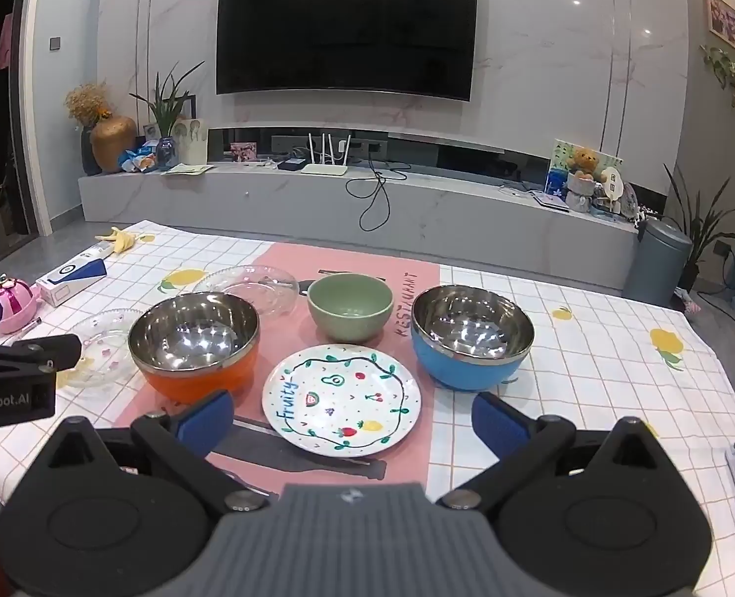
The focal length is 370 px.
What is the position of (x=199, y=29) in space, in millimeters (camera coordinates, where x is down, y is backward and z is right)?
(-1420, -1407, -861)

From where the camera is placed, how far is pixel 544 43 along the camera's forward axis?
1.224m

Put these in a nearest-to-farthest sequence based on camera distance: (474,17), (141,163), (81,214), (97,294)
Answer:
(97,294) < (474,17) < (141,163) < (81,214)

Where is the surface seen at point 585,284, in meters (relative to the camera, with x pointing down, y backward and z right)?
(-0.069, -1.485, 0.995)

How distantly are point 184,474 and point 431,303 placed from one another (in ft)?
1.139

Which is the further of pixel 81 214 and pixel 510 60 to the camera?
pixel 81 214

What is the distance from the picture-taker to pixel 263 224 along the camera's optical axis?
5.452ft

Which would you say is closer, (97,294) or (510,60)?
(97,294)

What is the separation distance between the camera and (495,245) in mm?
1514

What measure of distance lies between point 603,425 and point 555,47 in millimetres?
1663

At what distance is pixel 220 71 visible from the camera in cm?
145.9

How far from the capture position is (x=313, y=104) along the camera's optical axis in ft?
5.174

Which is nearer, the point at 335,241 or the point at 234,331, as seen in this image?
the point at 234,331

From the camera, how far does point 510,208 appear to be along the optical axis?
4.682 feet

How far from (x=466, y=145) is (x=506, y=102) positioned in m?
0.291

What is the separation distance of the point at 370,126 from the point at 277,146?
48.3cm

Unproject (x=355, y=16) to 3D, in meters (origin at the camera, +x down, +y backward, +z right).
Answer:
(-1.218, -1.254, -0.040)

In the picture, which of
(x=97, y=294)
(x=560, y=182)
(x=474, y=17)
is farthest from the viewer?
(x=560, y=182)

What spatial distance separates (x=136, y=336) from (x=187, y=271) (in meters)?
0.267

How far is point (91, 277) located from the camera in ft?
1.591

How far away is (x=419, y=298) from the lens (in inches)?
15.01

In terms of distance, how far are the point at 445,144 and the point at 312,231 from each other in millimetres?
745

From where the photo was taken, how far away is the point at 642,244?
1257mm
